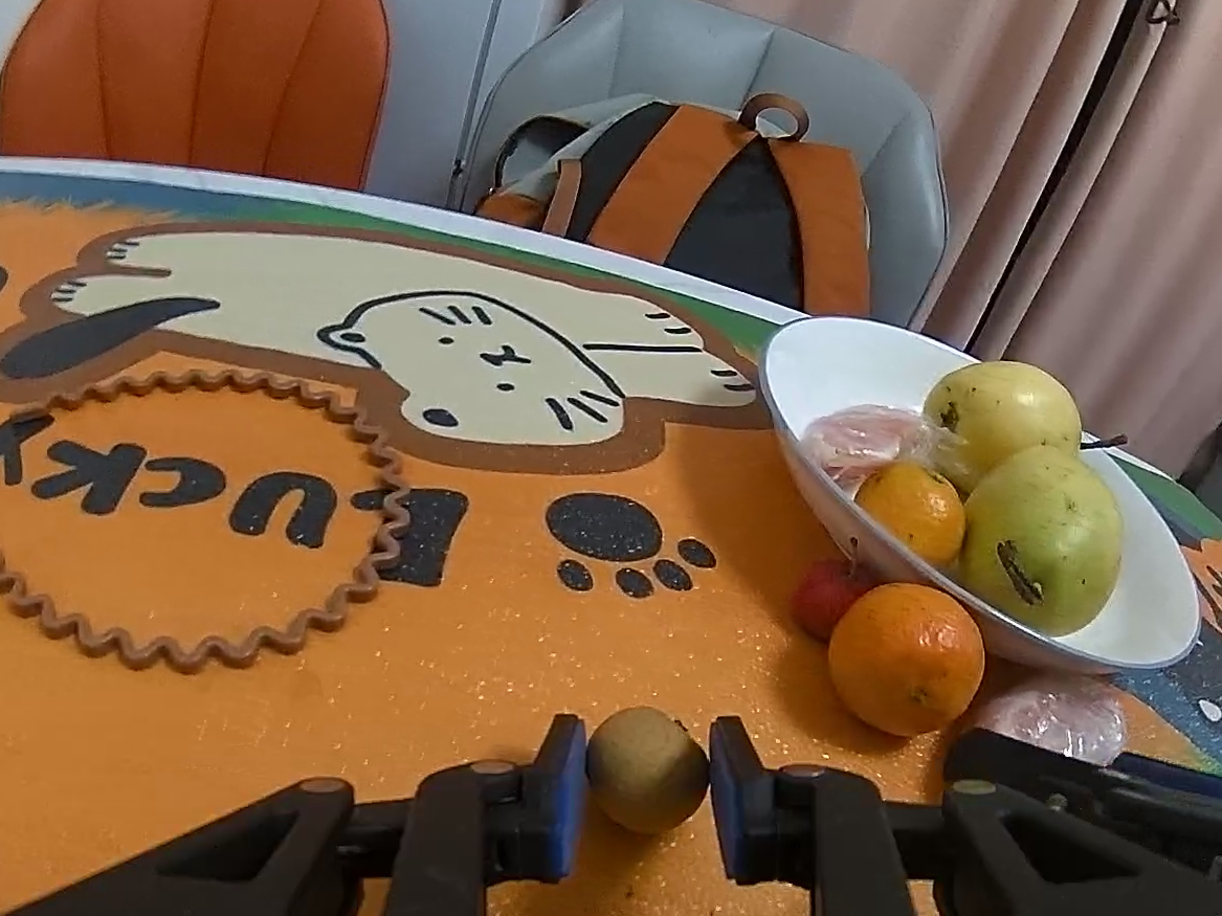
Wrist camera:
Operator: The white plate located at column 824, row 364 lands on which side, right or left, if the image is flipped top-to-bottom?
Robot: right
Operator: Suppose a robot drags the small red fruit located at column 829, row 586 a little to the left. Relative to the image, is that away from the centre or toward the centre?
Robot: toward the centre
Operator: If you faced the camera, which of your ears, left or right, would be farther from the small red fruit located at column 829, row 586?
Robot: right
